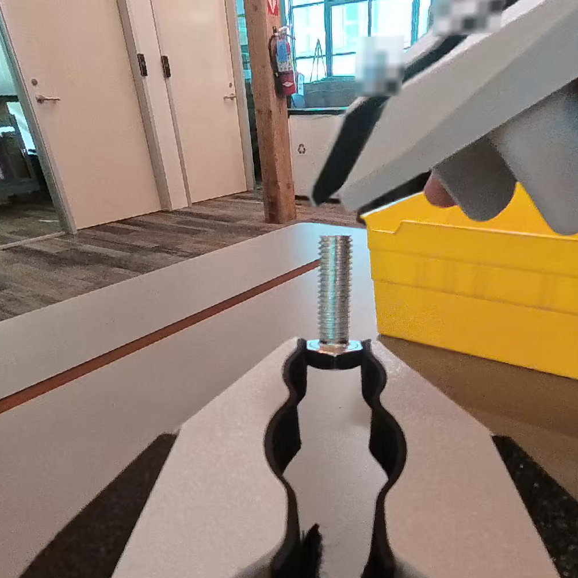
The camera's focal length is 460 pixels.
camera depth of pixel (x=67, y=464): 0.27 m.
depth at the silver bolt seen at (x=335, y=287): 0.13 m.
closer: pixel (x=223, y=1) or pixel (x=122, y=111): Pixel (x=122, y=111).
true distance the silver bolt seen at (x=335, y=287) to pixel (x=3, y=21): 4.20 m.
farther from camera (pixel (x=196, y=287) vs pixel (x=3, y=138)): Pixel (x=3, y=138).
estimated depth of pixel (x=119, y=54): 4.33 m.
depth at pixel (x=3, y=21): 3.60 m.
